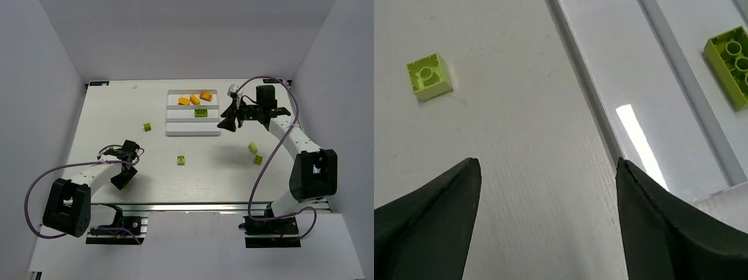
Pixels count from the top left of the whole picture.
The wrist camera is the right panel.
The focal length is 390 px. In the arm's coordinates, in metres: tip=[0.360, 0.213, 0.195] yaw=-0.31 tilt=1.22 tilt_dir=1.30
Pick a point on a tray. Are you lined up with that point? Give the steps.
Tray: pixel (623, 52)
Spot straight below the gripper: (573, 216)
Error right in the image ≈ 0.045 m
Error up in the image ≈ 0.148 m
Image right, in the arm's axes = (cos(yaw), sin(yaw)) = (cos(-0.31), sin(-0.31)) = (0.952, -0.305)
Image up, in the arm's axes = (-sin(yaw), cos(yaw)) = (0.305, 0.952)
Move = error right * image right + error up * image up = 0.045 * (0.952, -0.305) + 0.148 * (0.305, 0.952) = (0.088, 0.127) m
Target = tip + move = (0.360, 0.213) + (0.088, 0.127) = (0.448, 0.340) m
Distance to move = sqrt(0.088^2 + 0.127^2) = 0.155 m
Lined up (within 0.02 m)? 0.155 >= 0.02, so no
